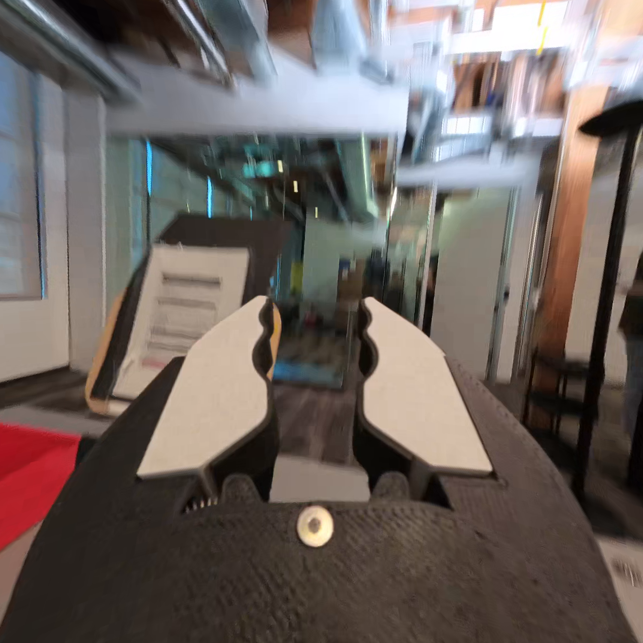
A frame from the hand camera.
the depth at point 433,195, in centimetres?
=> It's about 371.7 cm away.
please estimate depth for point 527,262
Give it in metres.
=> Maybe 3.658 m.
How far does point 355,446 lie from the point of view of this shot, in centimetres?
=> That's 7.8 cm.
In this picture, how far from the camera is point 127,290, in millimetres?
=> That's 580 mm.
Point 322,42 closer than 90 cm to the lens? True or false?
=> False
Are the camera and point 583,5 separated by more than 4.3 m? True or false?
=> False
